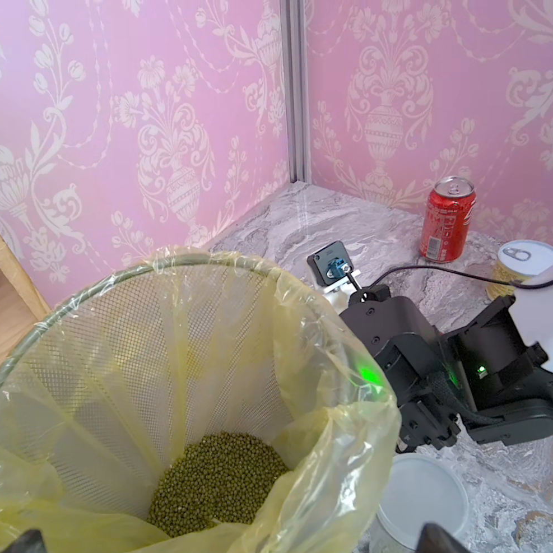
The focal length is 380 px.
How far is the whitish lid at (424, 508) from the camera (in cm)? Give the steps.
Actual span ≈ 5.7 cm
Edge pixels: (412, 549), (439, 460)
Span in the image = √((439 - 412)² + (549 - 460)²) = 93 px
Depth = focal length · actual span / span in the image = 380 · 5.7 / 93 = 23.3 cm
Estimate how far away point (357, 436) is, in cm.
16.4
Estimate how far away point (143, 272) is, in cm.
30.5
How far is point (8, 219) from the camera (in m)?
0.543
